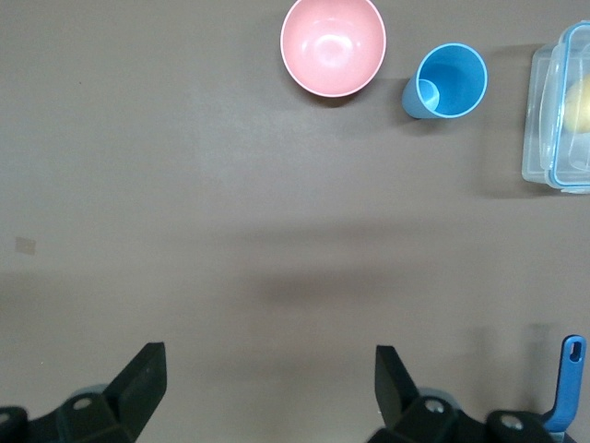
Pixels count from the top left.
I want to know how far the point at (385,128) is from the point at (117,102).
a: 254 millimeters b: 395 millimeters
-> b
How far does the camera sit from the point at (269,397)?
a: 109 millimeters b: 191 millimeters c: 334 millimeters d: 585 millimeters
-> d
I'd like to know the distance between the point at (187,264) and the point at (258,132).
a: 483 millimeters b: 229 millimeters c: 109 millimeters
-> b
Range to the point at (258,132)?
a: 524 millimeters b: 123 millimeters c: 254 millimeters
-> a
Estimate the distance between the camera and the point at (83,319).
a: 566 millimeters b: 399 millimeters
-> a
Is the camera more than 310 millimeters away from the point at (187,264)?
a: Yes b: No
-> a
Straight-line distance, the point at (269,397) to the point at (563,269)?
a: 512 millimeters b: 908 millimeters c: 289 millimeters d: 163 millimeters
-> a
